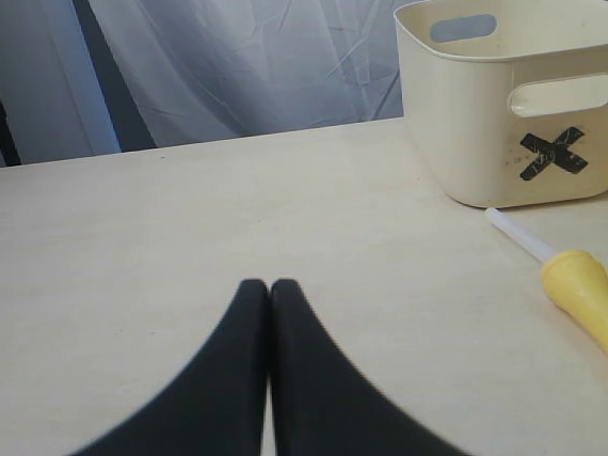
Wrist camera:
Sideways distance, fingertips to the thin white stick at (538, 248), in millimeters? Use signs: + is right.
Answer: 211
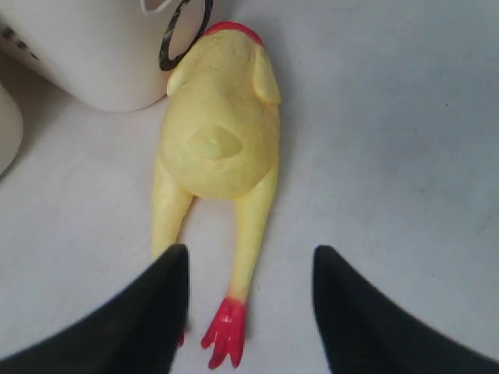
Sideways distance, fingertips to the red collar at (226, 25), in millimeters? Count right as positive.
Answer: -17
